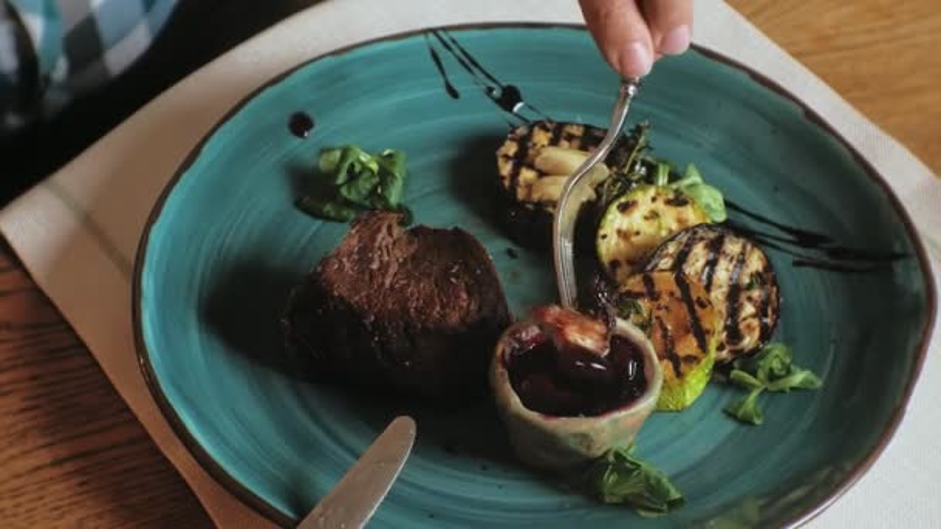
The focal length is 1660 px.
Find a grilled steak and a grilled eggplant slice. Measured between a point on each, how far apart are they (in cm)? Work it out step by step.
Grilled steak: at (401, 310), depth ~ 61.4 cm
Grilled eggplant slice: at (726, 283), depth ~ 65.8 cm
Offset in the image plane ~ 12.7 cm
Depth offset = 65.8 - 61.4 = 4.4 cm
Distance = sqrt(offset in the image plane**2 + depth offset**2) = sqrt(12.7**2 + 4.4**2) = 13.4 cm
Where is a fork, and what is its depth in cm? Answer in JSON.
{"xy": [581, 195], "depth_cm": 68.0}
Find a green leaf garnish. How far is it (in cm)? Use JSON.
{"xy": [356, 183], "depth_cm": 68.3}
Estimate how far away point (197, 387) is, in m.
0.617
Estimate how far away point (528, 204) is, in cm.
68.1
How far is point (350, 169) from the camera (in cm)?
68.6
